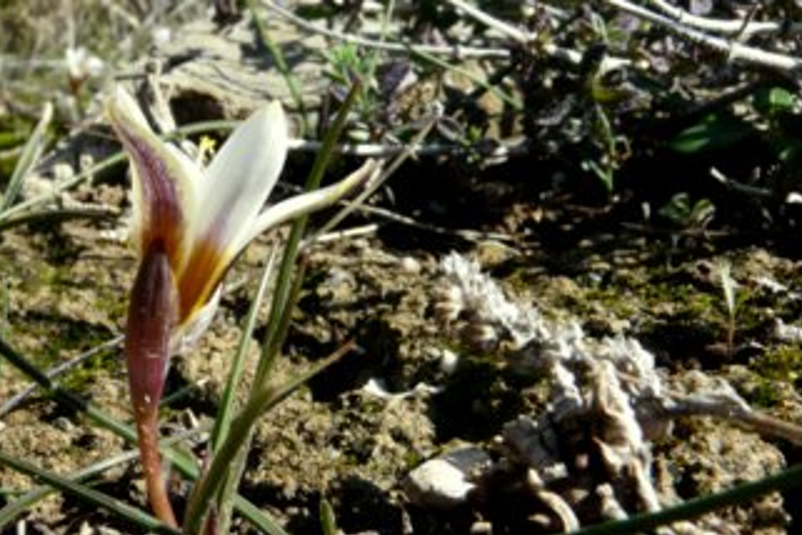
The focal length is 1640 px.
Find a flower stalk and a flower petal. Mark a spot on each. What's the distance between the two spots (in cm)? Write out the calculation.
Flower stalk: at (193, 246), depth ≈ 22.1 cm
Flower petal: at (231, 203), depth ≈ 21.7 cm
Difference across the image ≈ 0.7 cm
Depth difference = 22.1 − 21.7 = 0.4 cm
Distance = √(difference across the image² + depth difference²) = √(0.7² + 0.4²) = 0.8 cm
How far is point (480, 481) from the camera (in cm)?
24.2
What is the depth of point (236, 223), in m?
0.218
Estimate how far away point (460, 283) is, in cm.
29.6
